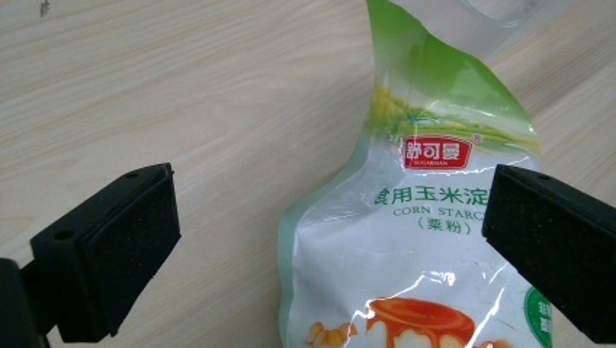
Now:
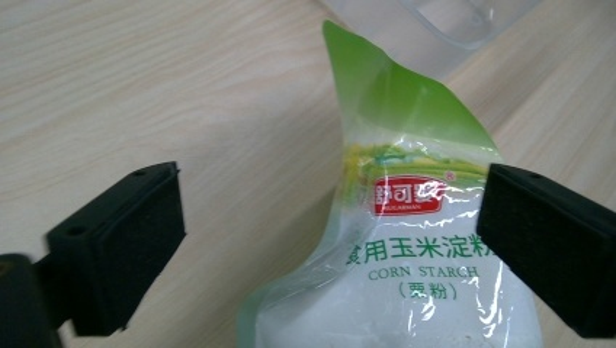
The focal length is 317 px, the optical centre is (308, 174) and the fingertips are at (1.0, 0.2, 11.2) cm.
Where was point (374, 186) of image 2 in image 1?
[405, 142]
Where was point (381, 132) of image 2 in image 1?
[415, 96]
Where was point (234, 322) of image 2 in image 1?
[278, 227]
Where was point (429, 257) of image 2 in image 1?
[449, 202]
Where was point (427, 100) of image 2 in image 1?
[461, 72]
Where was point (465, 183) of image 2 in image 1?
[491, 145]
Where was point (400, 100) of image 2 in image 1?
[433, 68]
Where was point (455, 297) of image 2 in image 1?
[468, 233]
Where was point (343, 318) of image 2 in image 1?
[368, 240]
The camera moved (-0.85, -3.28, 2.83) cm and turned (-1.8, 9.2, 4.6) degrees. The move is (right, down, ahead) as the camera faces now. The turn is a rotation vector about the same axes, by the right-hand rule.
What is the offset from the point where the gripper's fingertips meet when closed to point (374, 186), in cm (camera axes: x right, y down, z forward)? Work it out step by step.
Same point in image 1: (405, 142)
Lens distortion: small
Corrected for the turn = (405, 142) rotated by (1.8, -9.2, -4.6) degrees = (349, 128)
Disparity in y = 128 - 186 = -58 px
Pixels from centre = 128 - 174 = -46 px
Depth = (focal length · move down - pixels from centre · move ahead) / disparity = (317 · (-3.28) - (-46) · 2.83) / (-58) = (-1039.76 - (-130.18)) / (-58) = -909.58 / (-58) = 15.7 cm
Right of the camera = (x - centre x) · depth / focal length = (374 - 308) · 15.7 / 317 = 3.3 cm
Down from the camera = (y - centre y) · depth / focal length = (186 - 174) · 15.7 / 317 = 0.6 cm
Offset = (right, down, depth) - fingertips = (3.3, 0.6, 15.7) - (1.0, 0.2, 11.2) = (2.3, 0.4, 4.5) cm
Would closing now pinch that exact spot? no
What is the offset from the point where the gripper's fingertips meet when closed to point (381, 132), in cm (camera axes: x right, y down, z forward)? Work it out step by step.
Same point in image 1: (415, 96)
Lens distortion: small
Corrected for the turn = (415, 96) rotated by (1.8, -9.2, -4.6) degrees = (355, 82)
Disparity in y = 82 - 132 = -50 px
Pixels from centre = 82 - 174 = -92 px
Depth = (focal length · move down - pixels from centre · move ahead) / disparity = (317 · (-3.28) - (-92) · 2.83) / (-50) = (-1039.76 - (-260.36)) / (-50) = -779.4 / (-50) = 15.6 cm
Right of the camera = (x - centre x) · depth / focal length = (381 - 308) · 15.6 / 317 = 3.6 cm
Down from the camera = (y - centre y) · depth / focal length = (132 - 174) · 15.6 / 317 = -2.1 cm
Offset = (right, down, depth) - fingertips = (3.6, -2.1, 15.6) - (1.0, 0.2, 11.2) = (2.6, -2.3, 4.4) cm
Would closing now pinch that exact spot? no
